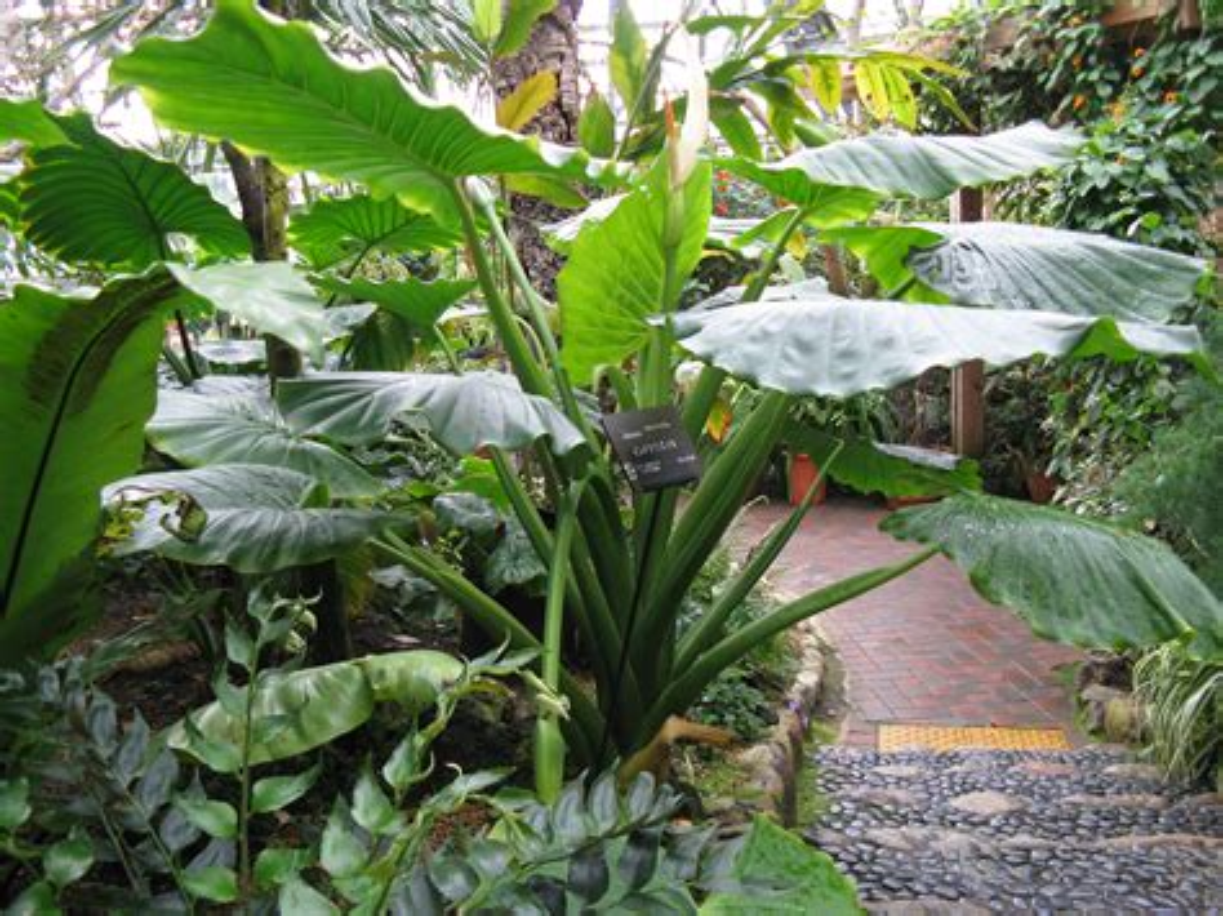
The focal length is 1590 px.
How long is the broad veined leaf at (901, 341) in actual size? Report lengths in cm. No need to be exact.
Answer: 72cm.
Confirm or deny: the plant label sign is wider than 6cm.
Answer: Yes.
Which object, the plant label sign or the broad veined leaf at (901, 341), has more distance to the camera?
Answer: The plant label sign.
